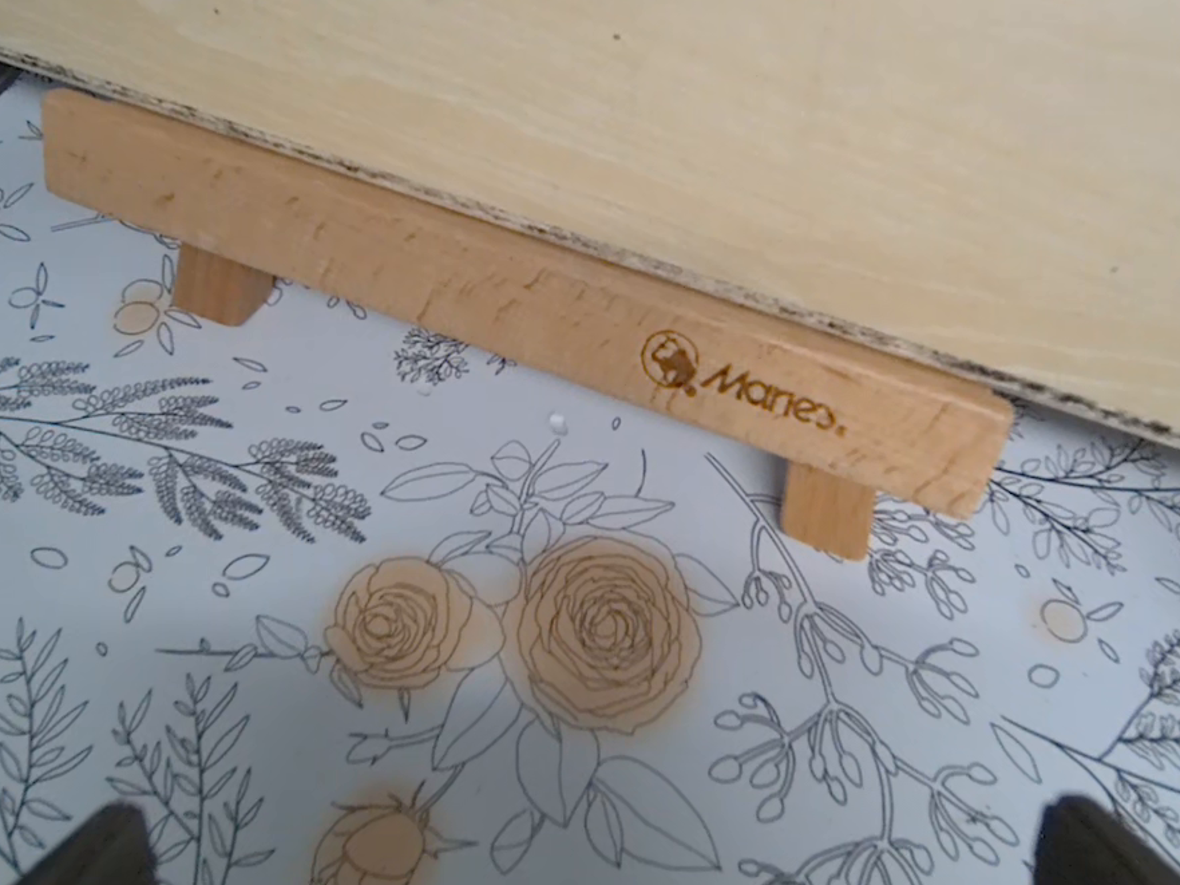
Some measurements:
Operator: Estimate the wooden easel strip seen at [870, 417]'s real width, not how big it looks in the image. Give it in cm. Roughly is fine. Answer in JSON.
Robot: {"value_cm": 2}
